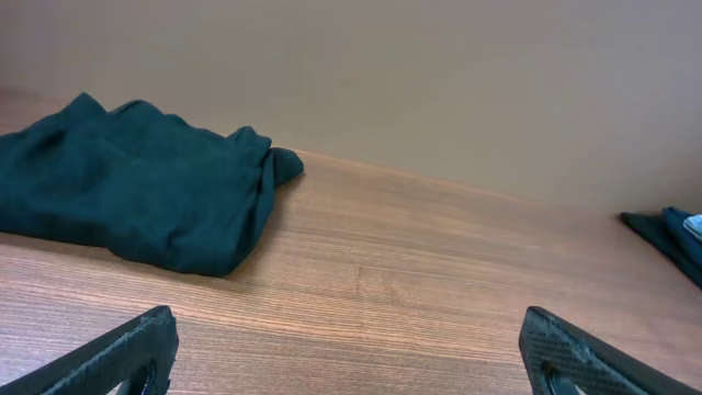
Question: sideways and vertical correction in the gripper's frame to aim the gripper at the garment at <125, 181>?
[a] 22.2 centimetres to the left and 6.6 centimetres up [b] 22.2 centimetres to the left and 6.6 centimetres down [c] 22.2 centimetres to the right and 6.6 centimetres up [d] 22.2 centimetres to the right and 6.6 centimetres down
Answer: b

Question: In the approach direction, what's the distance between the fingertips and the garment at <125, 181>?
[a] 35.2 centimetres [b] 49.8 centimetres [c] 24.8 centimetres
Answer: c

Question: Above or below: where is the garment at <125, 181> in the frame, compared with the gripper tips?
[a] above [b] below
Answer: a

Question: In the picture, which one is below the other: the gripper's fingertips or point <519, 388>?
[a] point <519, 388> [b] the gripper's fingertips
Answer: a

